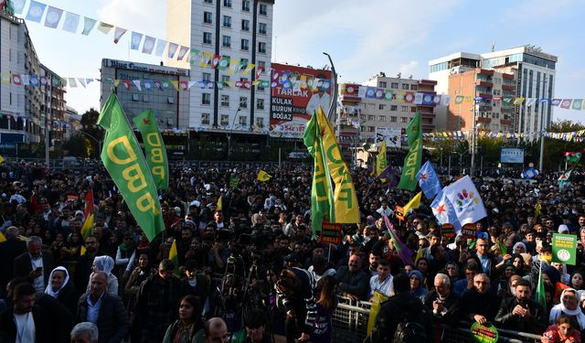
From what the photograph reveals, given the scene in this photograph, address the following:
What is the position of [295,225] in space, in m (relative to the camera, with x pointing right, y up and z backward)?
(0.07, -1.16, -10.83)

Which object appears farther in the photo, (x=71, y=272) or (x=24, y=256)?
(x=71, y=272)

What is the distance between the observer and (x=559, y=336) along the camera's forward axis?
444 centimetres

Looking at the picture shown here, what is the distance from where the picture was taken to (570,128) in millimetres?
53156

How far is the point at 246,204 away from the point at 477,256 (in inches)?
339

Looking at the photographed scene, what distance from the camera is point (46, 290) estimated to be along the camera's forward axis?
5328mm

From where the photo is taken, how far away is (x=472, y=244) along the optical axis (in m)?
9.09

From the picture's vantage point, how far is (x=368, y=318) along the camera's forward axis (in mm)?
5672

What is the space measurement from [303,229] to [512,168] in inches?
1813

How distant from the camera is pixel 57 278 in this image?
5.20m

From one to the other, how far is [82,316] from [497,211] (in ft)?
41.0

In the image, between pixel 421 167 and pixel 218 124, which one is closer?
pixel 421 167

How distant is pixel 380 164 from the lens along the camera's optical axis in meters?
19.4

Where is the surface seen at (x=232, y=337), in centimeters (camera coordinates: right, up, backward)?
(-56, -155, -472)

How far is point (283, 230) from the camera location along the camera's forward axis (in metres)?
10.5

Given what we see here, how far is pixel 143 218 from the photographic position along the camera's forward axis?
6.44 metres

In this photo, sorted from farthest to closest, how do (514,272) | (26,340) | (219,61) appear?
(219,61) > (514,272) > (26,340)

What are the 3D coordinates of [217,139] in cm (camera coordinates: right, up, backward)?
(-811, 344, -5438)

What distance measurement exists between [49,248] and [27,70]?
183 feet

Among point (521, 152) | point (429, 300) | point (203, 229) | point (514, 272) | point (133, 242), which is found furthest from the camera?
point (521, 152)

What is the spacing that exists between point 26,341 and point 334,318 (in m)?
3.40

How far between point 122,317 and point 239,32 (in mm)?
53358
